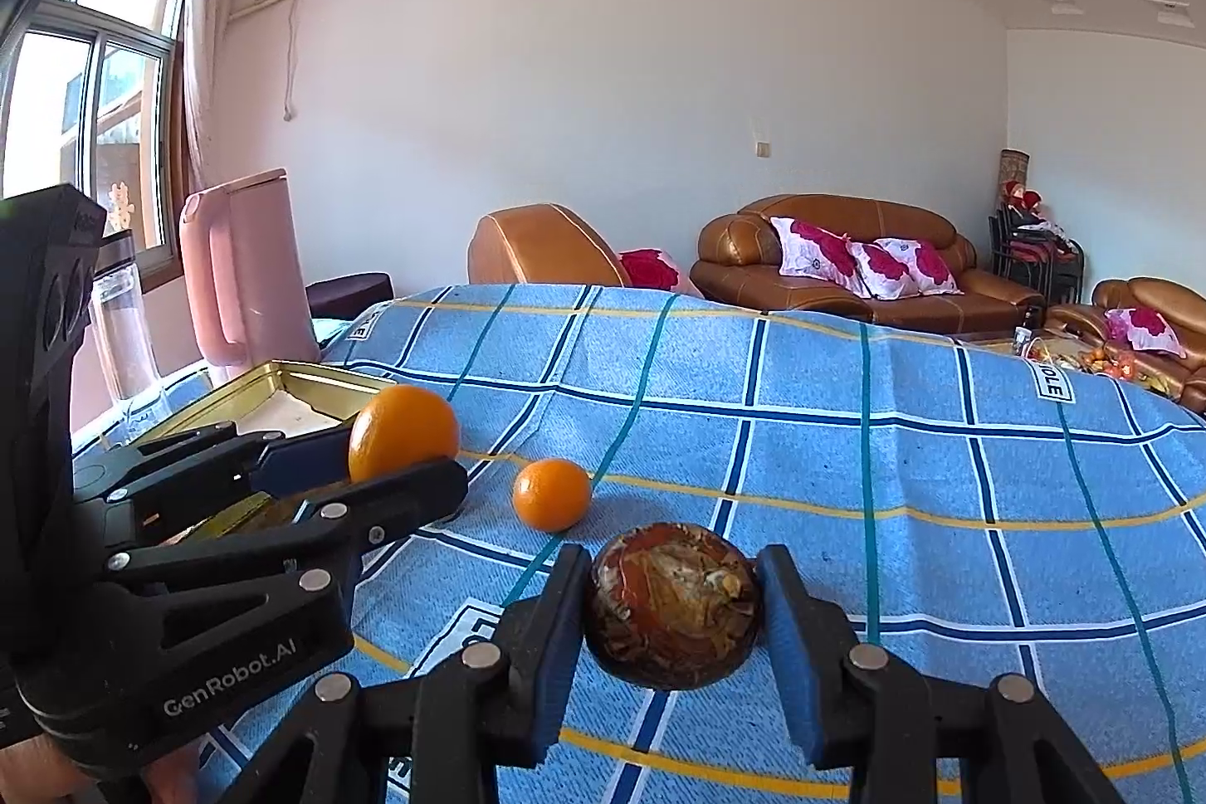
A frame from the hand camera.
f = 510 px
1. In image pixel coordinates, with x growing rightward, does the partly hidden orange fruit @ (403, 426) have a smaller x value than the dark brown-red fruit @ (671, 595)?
yes
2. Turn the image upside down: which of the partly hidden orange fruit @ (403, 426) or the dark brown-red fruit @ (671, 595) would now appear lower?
the partly hidden orange fruit
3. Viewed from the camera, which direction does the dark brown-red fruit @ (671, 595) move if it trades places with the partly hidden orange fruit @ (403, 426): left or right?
left
